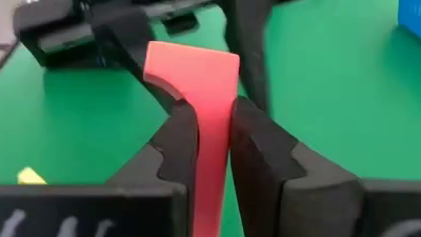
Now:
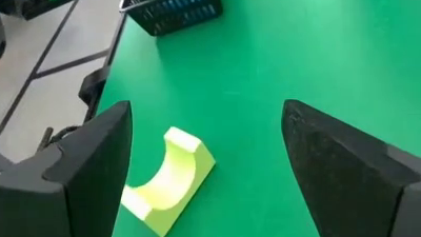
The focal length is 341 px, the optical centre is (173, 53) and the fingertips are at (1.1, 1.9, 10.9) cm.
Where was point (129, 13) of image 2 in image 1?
[24, 41]
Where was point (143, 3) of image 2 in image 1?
[43, 37]
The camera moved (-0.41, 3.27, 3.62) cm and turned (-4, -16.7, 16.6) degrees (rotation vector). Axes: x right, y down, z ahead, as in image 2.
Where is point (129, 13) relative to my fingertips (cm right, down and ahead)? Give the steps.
Same point in image 1: (24, 41)
Lens distortion: small
Corrected for the turn = (24, 41) rotated by (4, 16.7, -16.6) degrees = (130, 45)
Shift in y = 45 − 13 = 32 px
Pixels from centre = 45 − 53 = -8 px
Depth = (focal length × move down − pixels from centre × move ahead) ÷ shift = (341 × 3.27 − (-8) × 3.62) ÷ 32 = (1115.07 − (-28.96)) ÷ 32 = 1144.03 ÷ 32 = 35.8 cm
Right of the camera = (x − centre x) × depth ÷ focal length = (129 − 173) × 35.8 ÷ 341 = -4.6 cm
Down from the camera = (y − centre y) × depth ÷ focal length = (13 − 53) × 35.8 ÷ 341 = -4.2 cm
Offset = (right, down, depth) − fingertips = (-4.6, -4.2, 35.8) − (1.1, 1.9, 10.9) = (-5.7, -6.1, 24.9) cm
Between the fingers? no
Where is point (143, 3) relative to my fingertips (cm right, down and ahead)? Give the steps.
Same point in image 1: (43, 37)
Lens distortion: small
Corrected for the turn = (43, 37) rotated by (4, 16.7, -16.6) degrees = (144, 37)
Shift in y = 37 − 3 = 34 px
Pixels from centre = 37 − 53 = -16 px
Depth = (focal length × move down − pixels from centre × move ahead) ÷ shift = (341 × 3.27 − (-16) × 3.62) ÷ 34 = (1115.07 − (-57.92)) ÷ 34 = 1172.99 ÷ 34 = 34.5 cm
Right of the camera = (x − centre x) × depth ÷ focal length = (143 − 173) × 34.5 ÷ 341 = -3.0 cm
Down from the camera = (y − centre y) × depth ÷ focal length = (3 − 53) × 34.5 ÷ 341 = -5.1 cm
Offset = (right, down, depth) − fingertips = (-3.0, -5.1, 34.5) − (1.1, 1.9, 10.9) = (-4.1, -7.0, 23.6) cm
Between the fingers? no
